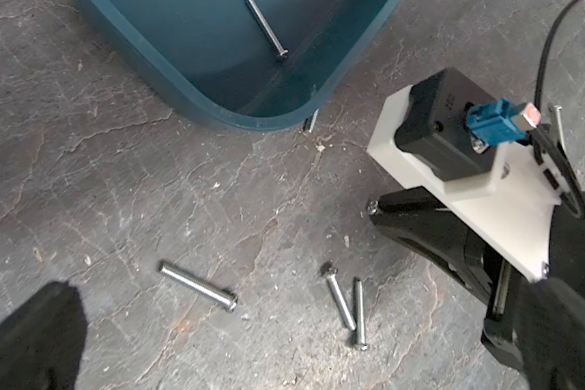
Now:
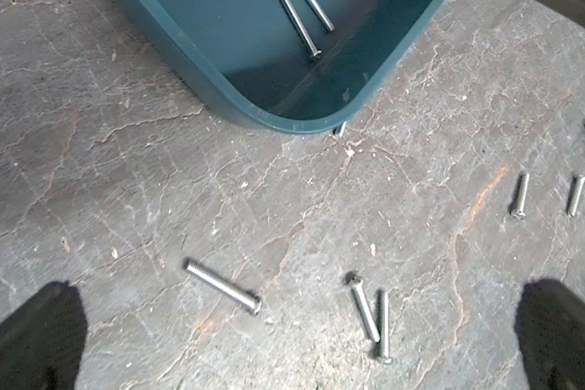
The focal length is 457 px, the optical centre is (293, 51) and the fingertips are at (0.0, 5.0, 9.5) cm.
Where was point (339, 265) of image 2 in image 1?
[314, 258]
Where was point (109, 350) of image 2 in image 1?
[86, 355]
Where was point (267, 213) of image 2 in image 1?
[240, 212]
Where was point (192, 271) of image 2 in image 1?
[167, 272]
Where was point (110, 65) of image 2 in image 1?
[76, 76]
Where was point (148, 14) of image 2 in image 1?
[108, 22]
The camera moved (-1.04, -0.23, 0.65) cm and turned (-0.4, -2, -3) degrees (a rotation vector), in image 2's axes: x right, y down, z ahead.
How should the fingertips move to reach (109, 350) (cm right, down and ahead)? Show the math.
Match in image 1: (86, 355)
Lens distortion: small
Corrected for the turn = (86, 355) rotated by (0.4, 2, 3) degrees = (91, 335)
Parallax in x = 91 - 109 = -18 px
Pixels from centre = 91 - 293 = -202 px
Depth = (focal length * move right - pixels from centre * move ahead) / parallax = (457 * (-1.04) - (-202) * 0.65) / (-18) = (-475.28 - (-131.3)) / (-18) = -343.98 / (-18) = 19.1 cm
Right of the camera: about -7.7 cm
Down from the camera: about 11.7 cm
Offset = (right, down, depth) - fingertips = (-7.7, 11.7, 19.1) - (0.0, 5.0, 9.5) = (-7.7, 6.7, 9.6) cm
Between the fingers? no
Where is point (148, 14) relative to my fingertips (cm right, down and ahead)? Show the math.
Match in image 1: (108, 22)
Lens distortion: small
Corrected for the turn = (108, 22) rotated by (0.4, 2, 3) degrees = (128, 10)
Parallax in x = 128 - 148 = -20 px
Pixels from centre = 128 - 293 = -165 px
Depth = (focal length * move right - pixels from centre * move ahead) / parallax = (457 * (-1.04) - (-165) * 0.65) / (-20) = (-475.28 - (-107.25)) / (-20) = -368.03 / (-20) = 18.4 cm
Right of the camera = (x - centre x) * depth / focal length = (148 - 293) * 18.4 / 457 = -5.8 cm
Down from the camera = (y - centre y) * depth / focal length = (14 - 51) * 18.4 / 457 = -1.5 cm
Offset = (right, down, depth) - fingertips = (-5.8, -1.5, 18.4) - (0.0, 5.0, 9.5) = (-5.8, -6.5, 8.9) cm
Between the fingers? no
